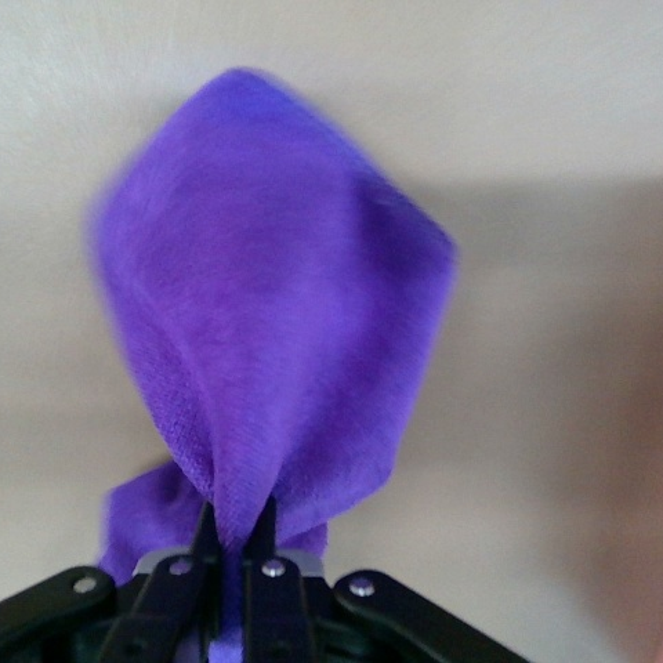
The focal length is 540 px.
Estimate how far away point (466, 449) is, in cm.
23.5
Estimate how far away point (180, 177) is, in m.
0.177
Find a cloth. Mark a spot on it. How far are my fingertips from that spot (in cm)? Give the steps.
Where the fingertips would meet: at (243, 528), depth: about 16.4 cm
Cloth: at (276, 282), depth: about 15.8 cm
Forward = object depth - fingertip depth = 15.8 - 16.4 = -0.6 cm
Right of the fingertips: about 1.0 cm
Down from the fingertips: about -7.5 cm
Straight-line distance = sqrt(forward^2 + right^2 + down^2) = sqrt((-0.6)^2 + 1.0^2 + (-7.5)^2) = 7.6 cm
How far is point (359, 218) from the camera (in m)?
0.188
